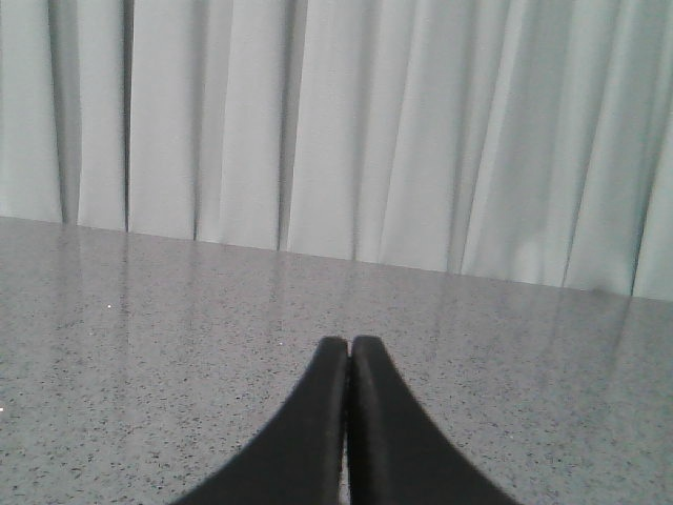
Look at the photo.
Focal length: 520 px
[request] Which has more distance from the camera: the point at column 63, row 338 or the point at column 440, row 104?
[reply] the point at column 440, row 104
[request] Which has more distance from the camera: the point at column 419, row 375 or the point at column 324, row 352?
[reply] the point at column 419, row 375
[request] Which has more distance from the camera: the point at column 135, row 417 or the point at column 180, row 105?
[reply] the point at column 180, row 105
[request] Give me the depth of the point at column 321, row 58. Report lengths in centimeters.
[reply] 72.3 cm
